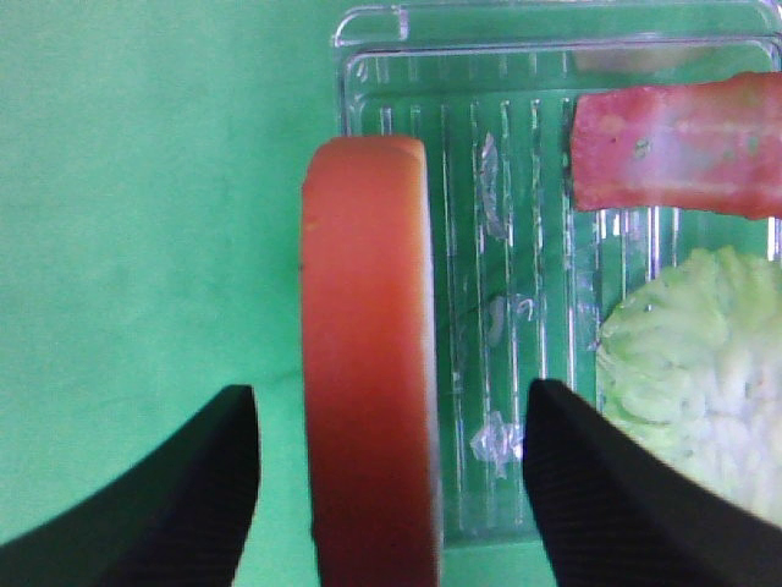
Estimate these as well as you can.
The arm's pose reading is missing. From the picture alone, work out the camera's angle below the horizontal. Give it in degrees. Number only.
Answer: 79
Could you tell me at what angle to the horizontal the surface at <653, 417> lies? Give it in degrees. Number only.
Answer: 28
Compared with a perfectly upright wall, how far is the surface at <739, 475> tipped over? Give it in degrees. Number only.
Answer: 9
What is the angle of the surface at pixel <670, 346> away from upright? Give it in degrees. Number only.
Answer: 32
